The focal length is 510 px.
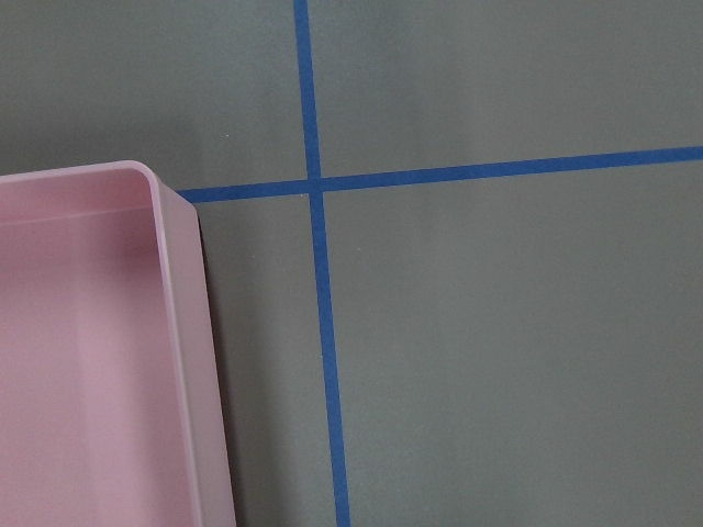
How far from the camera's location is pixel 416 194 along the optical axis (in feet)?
1.219

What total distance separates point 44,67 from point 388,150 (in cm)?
25.6

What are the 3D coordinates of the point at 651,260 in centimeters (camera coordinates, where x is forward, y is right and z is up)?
(37.4, 22.0, 0.1)

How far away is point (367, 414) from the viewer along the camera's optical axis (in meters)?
0.374

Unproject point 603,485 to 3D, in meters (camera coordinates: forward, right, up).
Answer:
(0.377, 0.186, -0.167)

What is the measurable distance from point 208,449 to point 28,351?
0.166m

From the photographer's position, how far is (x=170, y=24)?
367 millimetres

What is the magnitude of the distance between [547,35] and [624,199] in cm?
13.2

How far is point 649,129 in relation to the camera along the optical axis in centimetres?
37.2

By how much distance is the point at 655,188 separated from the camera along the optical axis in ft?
1.224

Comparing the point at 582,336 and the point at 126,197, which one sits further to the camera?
the point at 582,336

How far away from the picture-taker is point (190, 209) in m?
0.347

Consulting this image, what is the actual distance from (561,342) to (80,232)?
35.9 cm

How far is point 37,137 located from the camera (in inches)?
14.45

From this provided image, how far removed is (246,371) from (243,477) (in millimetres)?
78

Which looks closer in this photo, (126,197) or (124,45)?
(126,197)

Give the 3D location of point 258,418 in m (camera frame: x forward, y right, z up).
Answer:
(0.372, -0.069, -0.115)

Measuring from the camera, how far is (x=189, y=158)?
0.368 m

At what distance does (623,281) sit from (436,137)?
0.570 ft

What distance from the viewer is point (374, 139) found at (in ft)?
1.214

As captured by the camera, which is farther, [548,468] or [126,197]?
[548,468]
